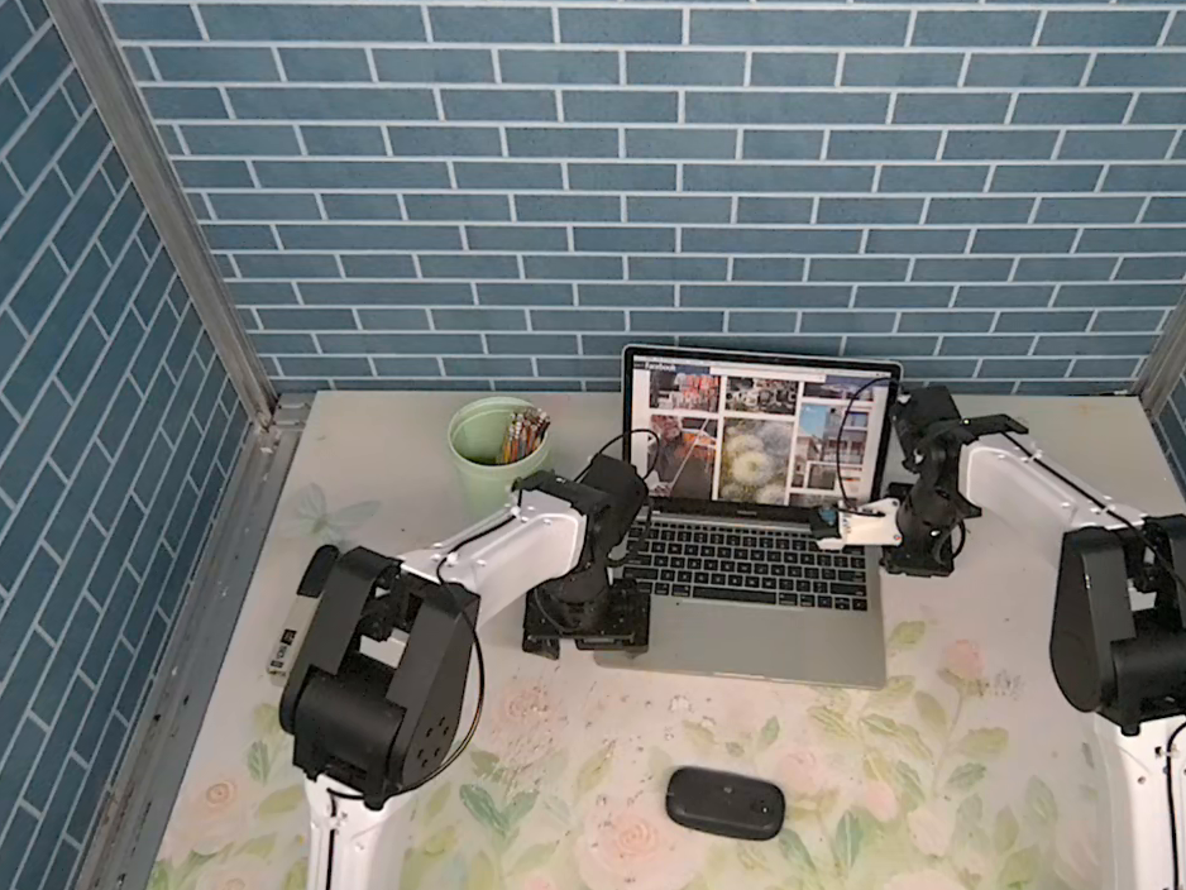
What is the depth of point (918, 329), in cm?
117.6
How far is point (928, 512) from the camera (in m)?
0.91
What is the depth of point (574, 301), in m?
1.15
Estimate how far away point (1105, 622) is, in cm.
62.3
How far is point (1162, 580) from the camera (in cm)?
62.9
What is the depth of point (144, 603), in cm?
99.8
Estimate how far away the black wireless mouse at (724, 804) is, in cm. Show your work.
Edges: (665, 795), (784, 812)
Physical span ≈ 11.2 cm
Span in the image = √((784 - 665)² + (812 - 795)²) = 120 px
Focal length ≈ 930 px
Depth = focal length · physical span / span in the image = 930 · 11.2 / 120 = 86.8 cm
